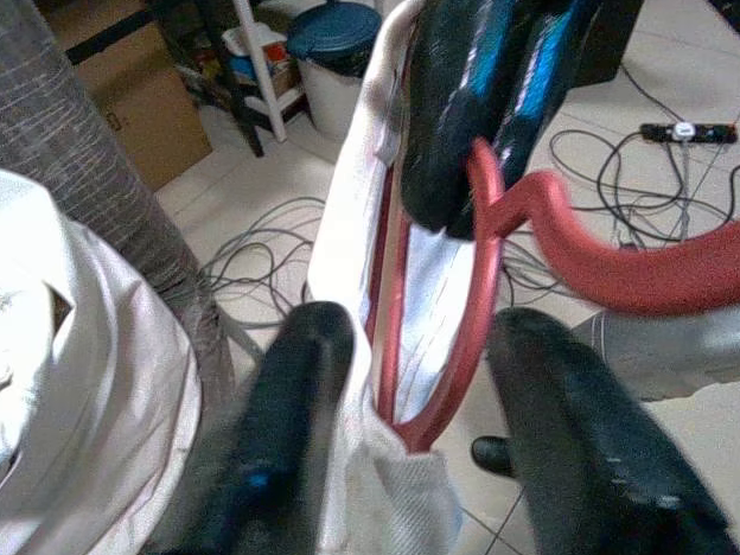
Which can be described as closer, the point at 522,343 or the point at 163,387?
the point at 522,343

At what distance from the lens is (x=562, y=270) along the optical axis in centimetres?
6.6

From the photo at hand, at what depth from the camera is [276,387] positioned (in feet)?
0.23

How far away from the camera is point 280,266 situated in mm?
1188

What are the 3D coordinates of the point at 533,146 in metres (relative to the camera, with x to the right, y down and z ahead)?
(0.037, -0.030, 0.108)

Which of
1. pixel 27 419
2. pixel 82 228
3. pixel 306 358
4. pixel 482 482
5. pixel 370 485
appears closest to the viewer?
pixel 306 358

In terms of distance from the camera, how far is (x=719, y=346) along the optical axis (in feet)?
1.14

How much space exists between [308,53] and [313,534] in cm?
131.1

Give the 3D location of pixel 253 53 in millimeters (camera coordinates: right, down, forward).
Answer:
(-305, -583, 1250)

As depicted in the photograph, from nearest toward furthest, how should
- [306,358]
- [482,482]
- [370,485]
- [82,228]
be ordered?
[306,358] < [370,485] < [82,228] < [482,482]

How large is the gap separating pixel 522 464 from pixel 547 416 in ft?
0.06

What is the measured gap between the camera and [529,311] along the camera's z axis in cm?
9.7

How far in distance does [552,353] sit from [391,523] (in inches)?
1.98

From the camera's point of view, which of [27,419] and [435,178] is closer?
[435,178]

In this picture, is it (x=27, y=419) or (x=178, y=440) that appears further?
(x=178, y=440)

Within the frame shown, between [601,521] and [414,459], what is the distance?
4.3 centimetres

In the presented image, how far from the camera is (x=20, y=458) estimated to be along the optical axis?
0.915 feet

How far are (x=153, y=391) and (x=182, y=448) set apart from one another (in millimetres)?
84

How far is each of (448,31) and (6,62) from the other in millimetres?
545

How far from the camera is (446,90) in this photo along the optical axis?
10.3 cm

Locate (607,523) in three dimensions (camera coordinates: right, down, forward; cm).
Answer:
(2.9, 3.1, 5.9)

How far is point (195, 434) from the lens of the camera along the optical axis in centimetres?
55.5

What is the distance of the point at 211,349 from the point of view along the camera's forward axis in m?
0.64
